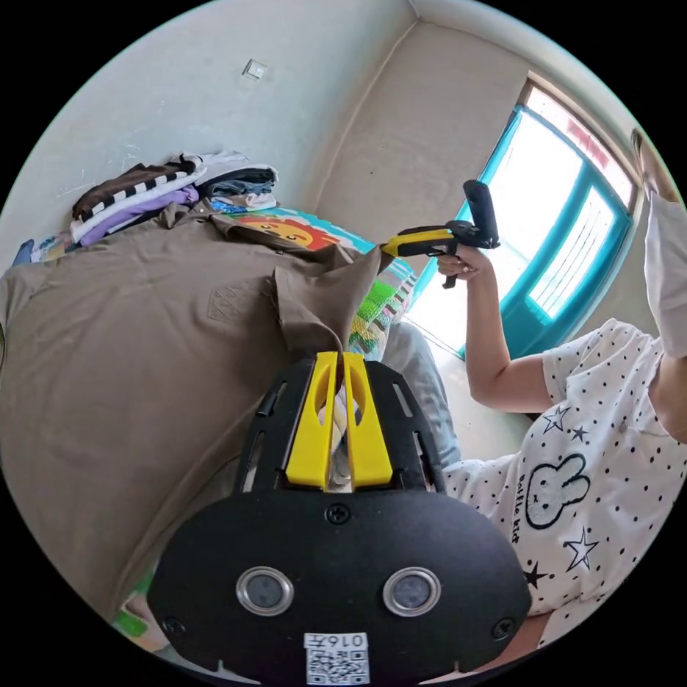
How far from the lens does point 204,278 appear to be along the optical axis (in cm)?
30.4

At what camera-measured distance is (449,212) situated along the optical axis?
1.358m

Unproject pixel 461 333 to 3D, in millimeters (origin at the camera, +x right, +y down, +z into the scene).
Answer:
(1287, -113, 2059)

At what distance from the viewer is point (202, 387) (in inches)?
7.30

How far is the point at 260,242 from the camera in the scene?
1.489ft

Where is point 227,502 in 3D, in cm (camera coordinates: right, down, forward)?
(-3.4, 4.6, 4.4)

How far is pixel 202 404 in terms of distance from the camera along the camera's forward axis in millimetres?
174

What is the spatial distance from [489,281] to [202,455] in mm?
449

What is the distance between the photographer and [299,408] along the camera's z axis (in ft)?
0.273

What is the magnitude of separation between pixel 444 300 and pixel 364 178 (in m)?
1.397

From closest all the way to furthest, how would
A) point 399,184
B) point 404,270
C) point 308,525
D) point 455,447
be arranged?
1. point 308,525
2. point 455,447
3. point 404,270
4. point 399,184

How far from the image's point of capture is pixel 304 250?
1.525 feet

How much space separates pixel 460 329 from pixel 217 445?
7.742 feet

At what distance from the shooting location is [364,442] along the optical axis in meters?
0.070

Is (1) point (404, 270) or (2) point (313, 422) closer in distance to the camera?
(2) point (313, 422)

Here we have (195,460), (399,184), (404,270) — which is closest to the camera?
(195,460)

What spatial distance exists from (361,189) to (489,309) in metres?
1.723

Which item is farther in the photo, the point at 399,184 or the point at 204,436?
the point at 399,184

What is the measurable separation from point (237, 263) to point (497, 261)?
2.118 m

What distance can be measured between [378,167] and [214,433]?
2.006m

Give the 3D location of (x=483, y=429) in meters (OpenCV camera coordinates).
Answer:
(1.197, 0.725, 1.443)

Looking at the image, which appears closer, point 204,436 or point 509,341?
point 204,436

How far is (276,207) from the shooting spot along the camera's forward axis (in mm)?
873
